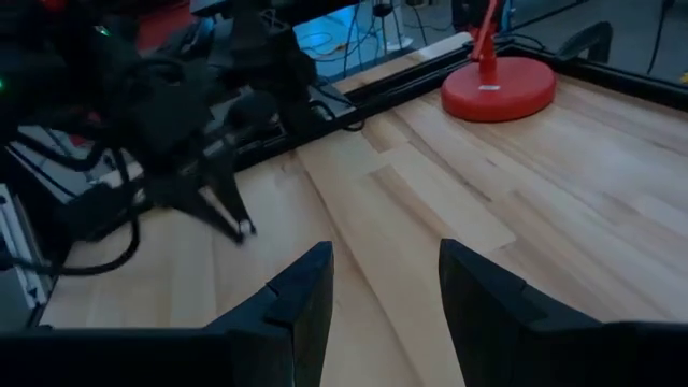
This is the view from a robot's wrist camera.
Operator: Is the point at (290, 195) farther from the camera than the point at (633, 280), or is it the other way around? Tell me briefly.
Robot: The point at (290, 195) is deeper.
Operator: how far the point at (633, 280) from the point at (602, 272)
Tell me briefly.
Robot: Roughly 1.9 centimetres in a straight line.
Operator: Tell me the distance from the camera to the point at (340, 86). Tell me briefly.
Robot: It's roughly 63.6 centimetres from the lens.
Operator: How far is it from the point at (125, 287) over to the point at (641, 277)? Tell me briefly.
Robot: About 47.7 centimetres apart.
Operator: From where the camera is, is the point at (125, 287) the more distant one compared to the point at (602, 272)? (yes/no)
Robot: Yes.
Operator: Between the point at (340, 86) and the point at (290, 195), how far is it? Tell me briefly.
Robot: Around 28.8 centimetres.
